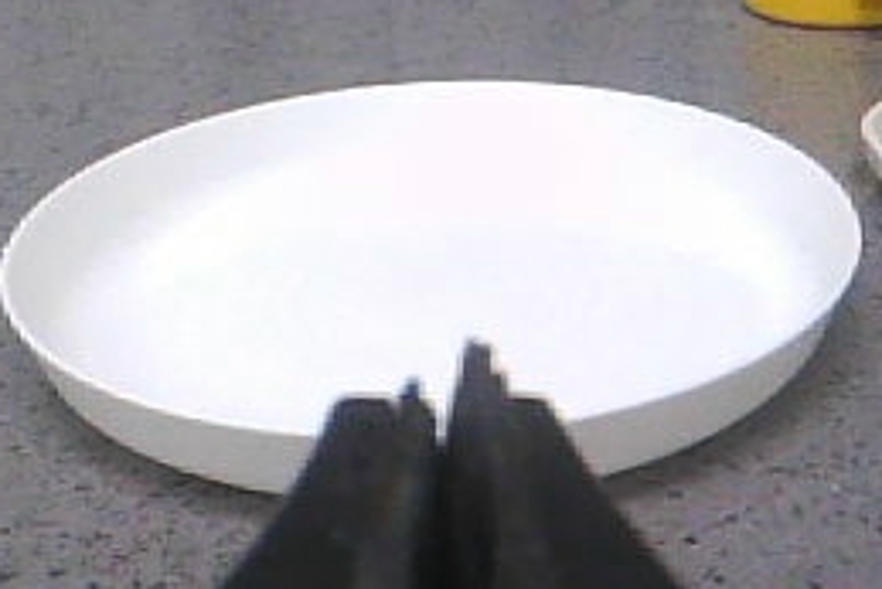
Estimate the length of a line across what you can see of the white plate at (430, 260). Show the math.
True size ≈ 17.7 cm
Edges: (2, 305), (859, 260)
Apparent size = √((859 − 2)² + (305 − 260)²) = 858 px
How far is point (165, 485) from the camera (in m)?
0.315
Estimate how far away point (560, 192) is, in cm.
44.0
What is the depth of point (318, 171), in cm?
45.1
